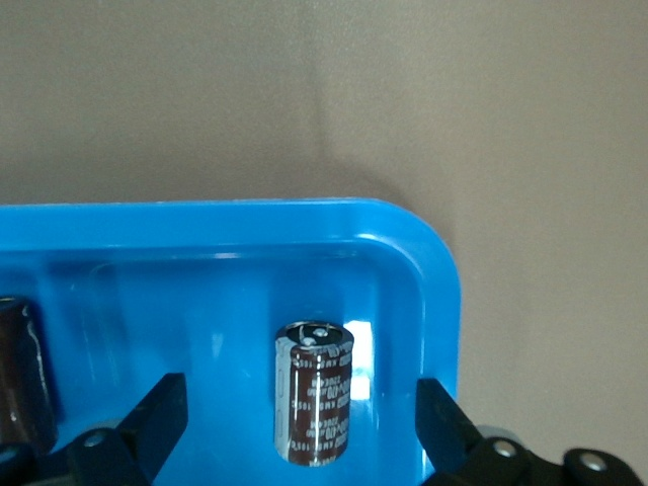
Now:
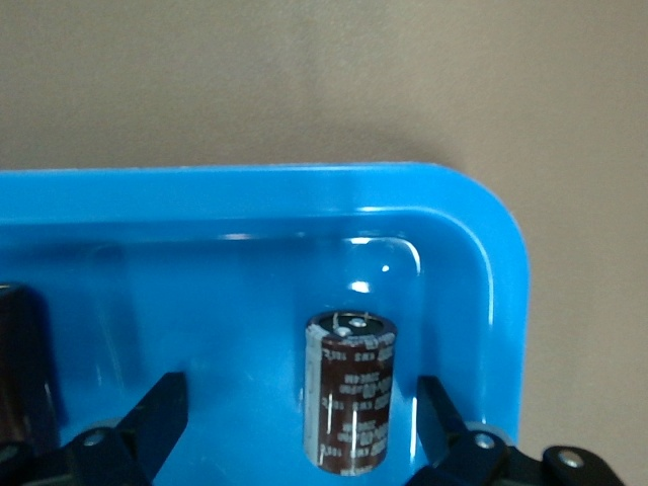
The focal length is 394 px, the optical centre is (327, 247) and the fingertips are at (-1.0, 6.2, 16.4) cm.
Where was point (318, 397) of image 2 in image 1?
[288, 400]
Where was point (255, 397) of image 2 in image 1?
[233, 398]
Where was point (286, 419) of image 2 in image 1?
[260, 417]
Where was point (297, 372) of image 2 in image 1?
[270, 374]
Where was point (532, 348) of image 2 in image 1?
[475, 350]
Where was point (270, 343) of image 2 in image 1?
[247, 349]
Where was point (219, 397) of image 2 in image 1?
[204, 396]
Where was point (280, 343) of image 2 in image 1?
[256, 349]
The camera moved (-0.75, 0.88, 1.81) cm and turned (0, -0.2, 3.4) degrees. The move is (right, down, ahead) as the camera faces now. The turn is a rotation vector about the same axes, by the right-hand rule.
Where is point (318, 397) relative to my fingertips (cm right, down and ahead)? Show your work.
In image 1: (288, 400)
Lens distortion: small
Without the rotation = (288, 400) rotated by (0, 0.2, -3.4) degrees = (299, 402)
Disparity in x = 299 - 318 = -19 px
Pixels from centre = 299 - 327 = -28 px
Depth = (focal length * move right - pixels from centre * move ahead) / disparity = (394 * (-0.75) - (-28) * 1.81) / (-19) = (-295.5 - (-50.68)) / (-19) = -244.82 / (-19) = 12.9 cm
Right of the camera = (x - centre x) * depth / focal length = (318 - 327) * 12.9 / 394 = -0.3 cm
Down from the camera = (y - centre y) * depth / focal length = (397 - 247) * 12.9 / 394 = 4.9 cm
From the fingertips = (right, down, depth) - fingertips = (-0.3, 4.9, 12.9) - (-1.0, 6.2, 16.4) = (0.7, -1.3, -3.5) cm
Would the fingertips close on that exact spot? maybe
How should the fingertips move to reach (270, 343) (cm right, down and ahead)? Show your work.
In image 1: (247, 349)
Lens distortion: small, but the point shifts too little to triangulate reliably
Depth by eye ~ 14.5 cm
Right of the camera = (x - centre x) * depth / focal length = (270 - 327) * 14.5 / 394 = -2.1 cm
Down from the camera = (y - centre y) * depth / focal length = (343 - 247) * 14.5 / 394 = 3.5 cm
From the fingertips = (right, down, depth) - fingertips = (-2.1, 3.5, 14.5) - (-1.0, 6.2, 16.4) = (-1.1, -2.7, -1.9) cm
Would the fingertips close on that exact spot? no
